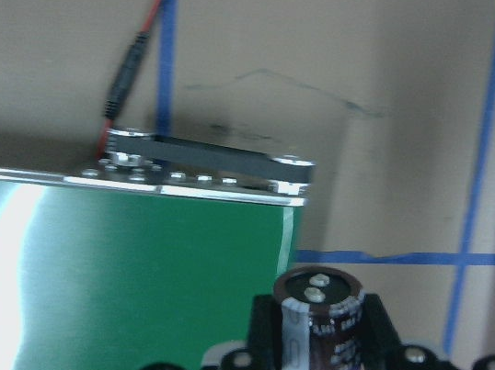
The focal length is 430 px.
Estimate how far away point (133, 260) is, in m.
0.218
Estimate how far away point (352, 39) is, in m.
0.275
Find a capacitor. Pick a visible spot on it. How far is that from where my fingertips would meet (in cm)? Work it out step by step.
Where the fingertips would meet: at (315, 320), depth ≈ 16.0 cm
Capacitor: at (319, 298), depth ≈ 13.1 cm
Ahead = object depth - fingertip depth = 13.1 - 16.0 = -2.9 cm
Right of the fingertips ≈ -0.1 cm
Down from the fingertips ≈ -1.7 cm
Distance = sqrt(ahead^2 + right^2 + down^2) = sqrt((-2.9)^2 + (-0.1)^2 + (-1.7)^2) = 3.4 cm
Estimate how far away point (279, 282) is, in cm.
14.4
